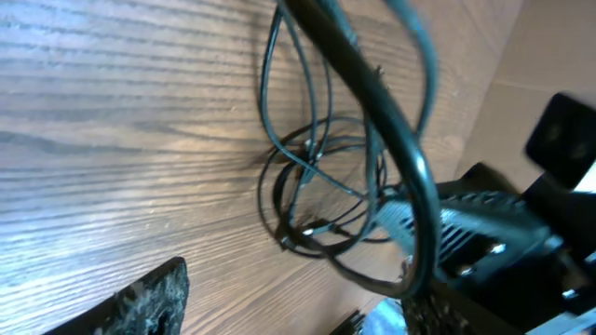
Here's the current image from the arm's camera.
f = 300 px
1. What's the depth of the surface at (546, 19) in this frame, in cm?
70cm
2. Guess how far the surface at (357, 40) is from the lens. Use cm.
28cm
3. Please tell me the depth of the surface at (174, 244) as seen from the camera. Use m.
0.21m
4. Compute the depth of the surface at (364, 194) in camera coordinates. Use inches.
16in
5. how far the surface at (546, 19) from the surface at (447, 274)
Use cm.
83cm
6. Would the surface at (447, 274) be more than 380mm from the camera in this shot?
no
